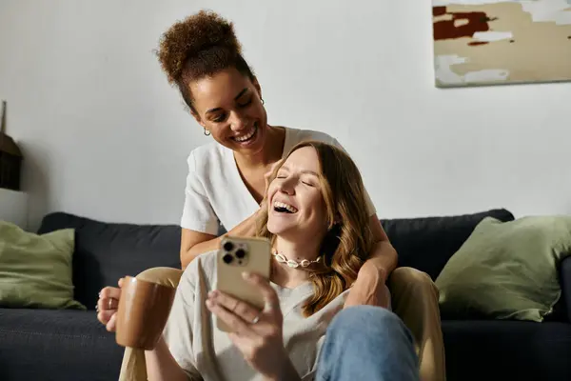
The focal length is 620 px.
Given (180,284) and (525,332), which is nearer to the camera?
(180,284)

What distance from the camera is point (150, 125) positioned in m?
2.69

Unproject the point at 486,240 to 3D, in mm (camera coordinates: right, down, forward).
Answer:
(622, 154, 1908)

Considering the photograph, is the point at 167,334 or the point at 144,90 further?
the point at 144,90

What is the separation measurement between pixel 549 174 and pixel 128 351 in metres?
1.74

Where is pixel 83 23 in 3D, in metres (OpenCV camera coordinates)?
(-0.91, -0.75, 2.77)

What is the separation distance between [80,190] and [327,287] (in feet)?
5.85

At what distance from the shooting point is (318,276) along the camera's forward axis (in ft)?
4.17

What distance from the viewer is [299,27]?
2555mm

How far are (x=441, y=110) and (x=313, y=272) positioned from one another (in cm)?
135

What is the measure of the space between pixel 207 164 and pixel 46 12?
152cm

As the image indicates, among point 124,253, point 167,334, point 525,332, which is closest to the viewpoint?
point 167,334

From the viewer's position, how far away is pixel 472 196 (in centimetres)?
237

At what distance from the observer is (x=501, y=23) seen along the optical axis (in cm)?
237

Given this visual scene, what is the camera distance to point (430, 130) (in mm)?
2416

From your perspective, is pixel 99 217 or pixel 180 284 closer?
pixel 180 284

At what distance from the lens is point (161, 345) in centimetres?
104

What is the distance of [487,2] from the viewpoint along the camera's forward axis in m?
2.39

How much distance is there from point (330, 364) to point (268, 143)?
0.89 metres

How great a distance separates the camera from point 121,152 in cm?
270

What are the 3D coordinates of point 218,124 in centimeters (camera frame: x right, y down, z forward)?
(-17, -17, 156)

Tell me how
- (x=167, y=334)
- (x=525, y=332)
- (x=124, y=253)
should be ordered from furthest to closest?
(x=124, y=253) > (x=525, y=332) > (x=167, y=334)

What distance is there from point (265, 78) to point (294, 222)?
144cm
